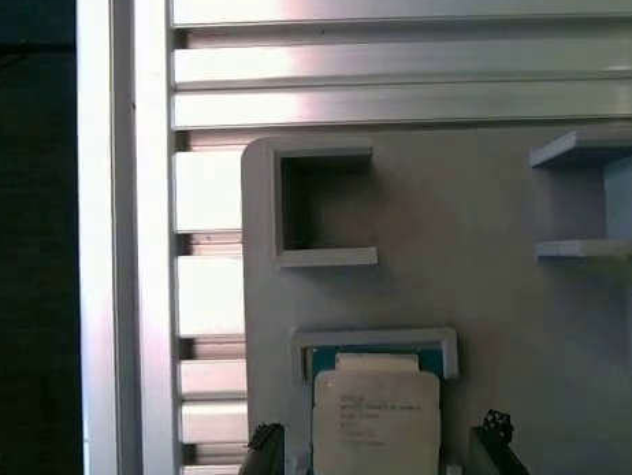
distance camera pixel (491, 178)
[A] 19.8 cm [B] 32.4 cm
A
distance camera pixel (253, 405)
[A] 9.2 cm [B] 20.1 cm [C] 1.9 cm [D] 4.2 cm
B
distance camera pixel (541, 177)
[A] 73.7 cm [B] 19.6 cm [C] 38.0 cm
B
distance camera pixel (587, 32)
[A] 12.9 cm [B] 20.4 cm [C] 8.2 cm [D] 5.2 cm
B
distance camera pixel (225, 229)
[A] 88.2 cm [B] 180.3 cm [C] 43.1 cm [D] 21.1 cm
D
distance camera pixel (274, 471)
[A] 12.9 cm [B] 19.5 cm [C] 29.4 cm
A
